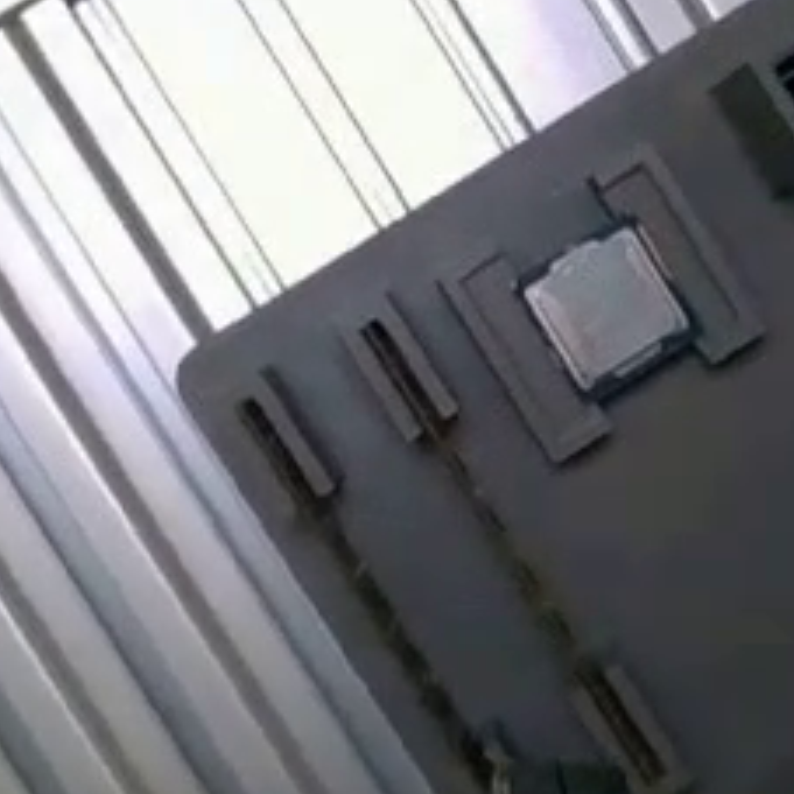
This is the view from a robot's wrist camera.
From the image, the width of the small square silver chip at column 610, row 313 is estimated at 3.3 cm.
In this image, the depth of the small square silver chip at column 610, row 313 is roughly 35.0 cm.
